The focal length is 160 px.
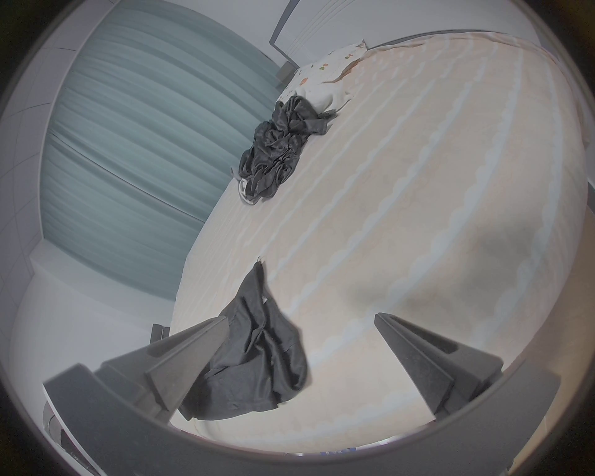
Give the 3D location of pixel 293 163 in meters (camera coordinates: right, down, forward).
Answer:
(-0.008, -0.189, 0.385)

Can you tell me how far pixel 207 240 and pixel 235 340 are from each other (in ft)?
2.58

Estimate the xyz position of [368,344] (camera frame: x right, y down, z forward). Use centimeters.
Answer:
(6.4, 9.5, 12.1)

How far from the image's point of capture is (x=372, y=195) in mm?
186

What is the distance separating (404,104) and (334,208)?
0.756 ft

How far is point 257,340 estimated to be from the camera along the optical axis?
0.666 ft

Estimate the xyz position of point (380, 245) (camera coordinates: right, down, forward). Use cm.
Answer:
(8.6, 0.7, 15.5)

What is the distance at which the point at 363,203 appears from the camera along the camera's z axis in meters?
0.19

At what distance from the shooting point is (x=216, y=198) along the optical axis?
154.4 centimetres

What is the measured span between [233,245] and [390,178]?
1.474ft

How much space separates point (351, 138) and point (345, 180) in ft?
0.35

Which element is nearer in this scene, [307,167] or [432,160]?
[432,160]

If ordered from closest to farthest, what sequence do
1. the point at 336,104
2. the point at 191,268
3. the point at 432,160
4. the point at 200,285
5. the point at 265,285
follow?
the point at 432,160 → the point at 265,285 → the point at 336,104 → the point at 200,285 → the point at 191,268

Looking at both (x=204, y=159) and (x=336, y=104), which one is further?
(x=204, y=159)

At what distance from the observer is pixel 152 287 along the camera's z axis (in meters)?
1.85

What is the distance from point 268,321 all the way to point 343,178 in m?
0.25

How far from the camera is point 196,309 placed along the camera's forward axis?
530mm

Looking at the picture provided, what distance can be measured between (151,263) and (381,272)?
2534 mm

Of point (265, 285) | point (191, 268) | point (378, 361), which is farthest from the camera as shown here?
point (191, 268)

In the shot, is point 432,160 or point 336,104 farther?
point 336,104

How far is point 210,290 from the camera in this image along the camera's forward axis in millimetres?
486

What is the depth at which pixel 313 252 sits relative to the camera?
0.734 feet

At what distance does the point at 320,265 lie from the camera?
203 millimetres
